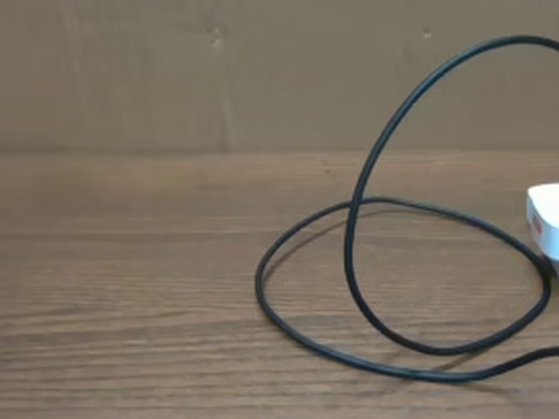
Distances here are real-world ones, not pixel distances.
The distance from pixel (369,316) to pixel (333,239) is 10.5 cm.
Seen from the camera, pixel (21,134) lies at a depth of 69.2 cm.
Out of pixel (106,258) and pixel (148,69), closest to the camera is pixel (106,258).
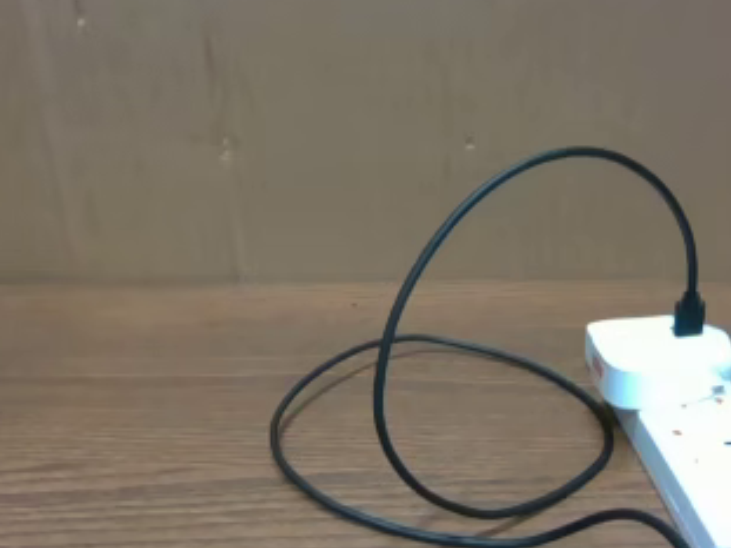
The distance from pixel (682,457) to pixel (215,396) is 27.3 cm.
Seen from the camera, pixel (292,189) lies at a depth of 61.4 cm.
Out of pixel (569,455) and pixel (198,137), closest to the camera is pixel (569,455).
